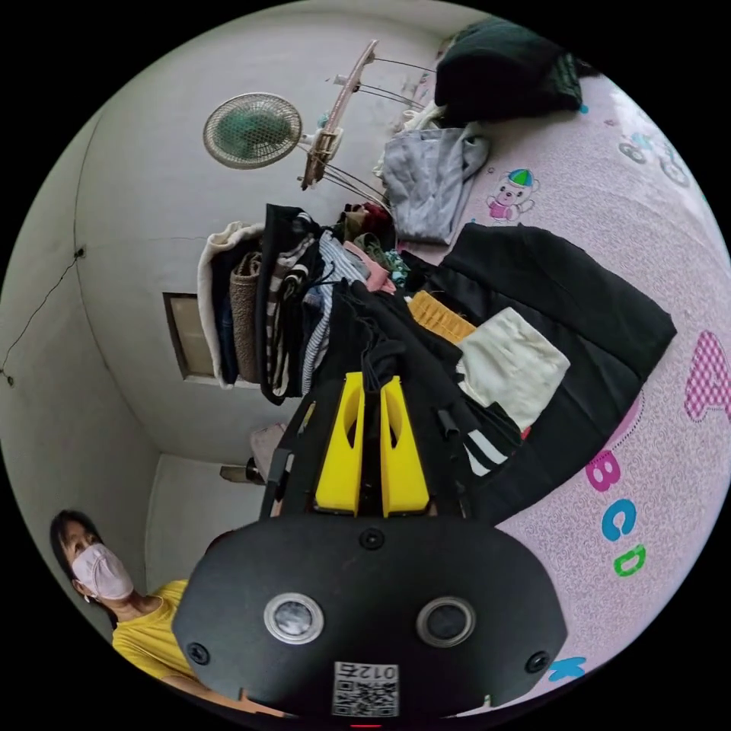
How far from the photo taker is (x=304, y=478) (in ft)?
0.206

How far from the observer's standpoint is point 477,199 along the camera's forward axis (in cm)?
33.6

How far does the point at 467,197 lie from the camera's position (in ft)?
1.168

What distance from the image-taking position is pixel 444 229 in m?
0.403

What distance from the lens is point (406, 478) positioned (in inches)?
2.54

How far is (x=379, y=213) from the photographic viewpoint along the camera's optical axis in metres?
0.683

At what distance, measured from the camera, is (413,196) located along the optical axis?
18.37 inches

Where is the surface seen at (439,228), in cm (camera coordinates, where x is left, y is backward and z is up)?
(-16.7, -41.4, 33.1)

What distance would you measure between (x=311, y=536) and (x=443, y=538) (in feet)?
0.110

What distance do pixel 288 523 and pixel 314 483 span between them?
0.056ft

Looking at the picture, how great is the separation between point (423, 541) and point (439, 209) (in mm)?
581

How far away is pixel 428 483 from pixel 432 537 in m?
0.021

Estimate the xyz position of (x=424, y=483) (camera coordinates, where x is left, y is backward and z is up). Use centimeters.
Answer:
(-1.9, -6.3, -3.6)

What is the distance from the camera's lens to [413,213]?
48.5cm

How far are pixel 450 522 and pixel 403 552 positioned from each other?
1.5cm

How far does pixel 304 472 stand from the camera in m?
0.065

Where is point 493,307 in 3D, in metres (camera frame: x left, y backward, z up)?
(-0.187, -0.276, 0.095)
